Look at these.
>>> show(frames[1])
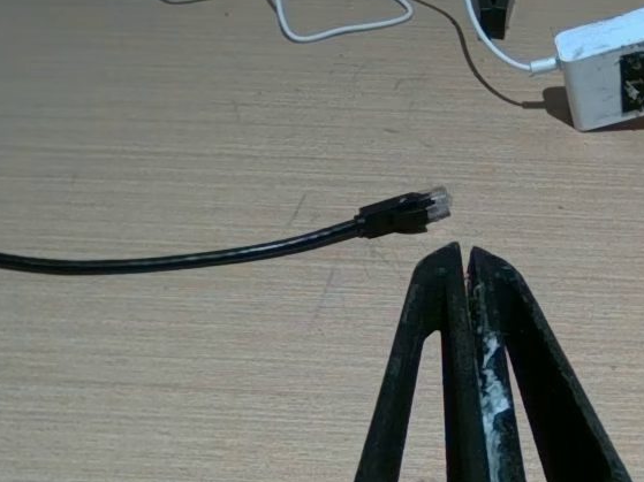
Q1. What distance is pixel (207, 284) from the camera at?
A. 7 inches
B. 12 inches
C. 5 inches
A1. B

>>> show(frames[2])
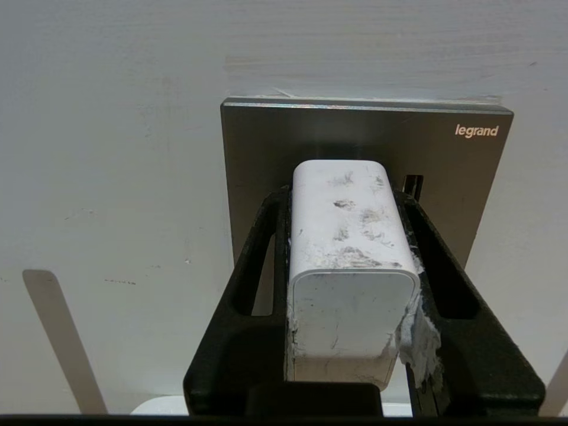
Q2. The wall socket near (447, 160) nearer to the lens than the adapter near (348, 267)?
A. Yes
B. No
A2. B

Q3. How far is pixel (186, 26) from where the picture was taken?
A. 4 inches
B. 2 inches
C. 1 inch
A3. A

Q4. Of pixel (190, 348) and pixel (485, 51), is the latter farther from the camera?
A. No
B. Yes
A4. A

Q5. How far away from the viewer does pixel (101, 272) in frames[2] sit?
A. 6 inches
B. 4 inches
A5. A

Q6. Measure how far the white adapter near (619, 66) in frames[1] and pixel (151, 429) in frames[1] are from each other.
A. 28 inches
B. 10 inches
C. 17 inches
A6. B

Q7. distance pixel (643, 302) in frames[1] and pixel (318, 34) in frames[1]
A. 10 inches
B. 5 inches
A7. A

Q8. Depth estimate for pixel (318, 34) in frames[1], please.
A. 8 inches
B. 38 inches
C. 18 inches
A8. C

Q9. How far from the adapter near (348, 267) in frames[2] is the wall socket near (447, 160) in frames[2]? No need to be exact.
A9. 2 inches

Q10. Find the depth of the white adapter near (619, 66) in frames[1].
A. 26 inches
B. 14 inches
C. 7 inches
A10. B

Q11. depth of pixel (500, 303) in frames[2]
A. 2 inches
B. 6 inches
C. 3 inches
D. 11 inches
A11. B

